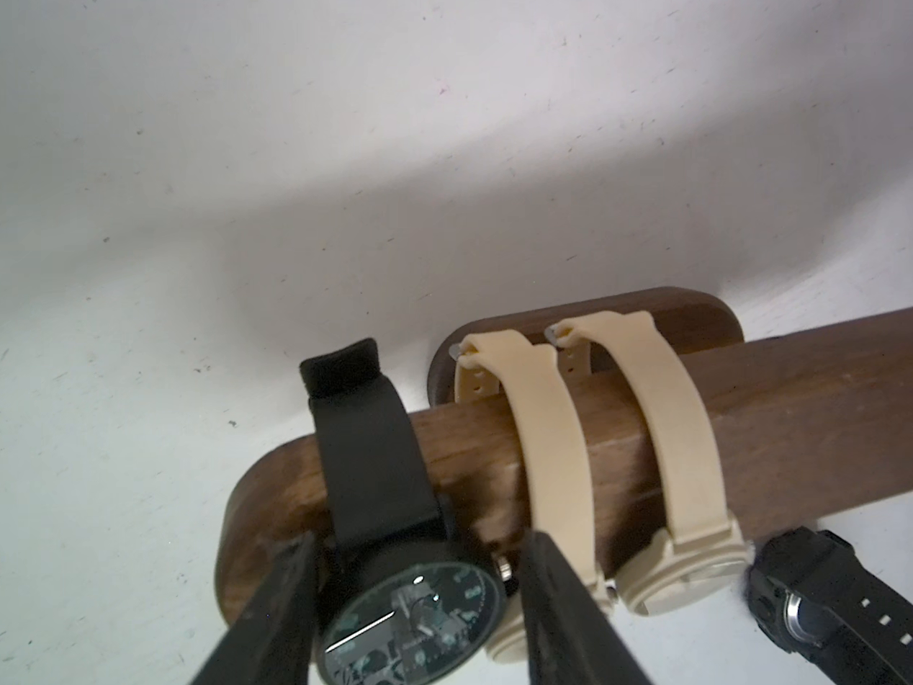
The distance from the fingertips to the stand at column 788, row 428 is 94 mm.
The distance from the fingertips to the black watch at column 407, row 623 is 12 mm.
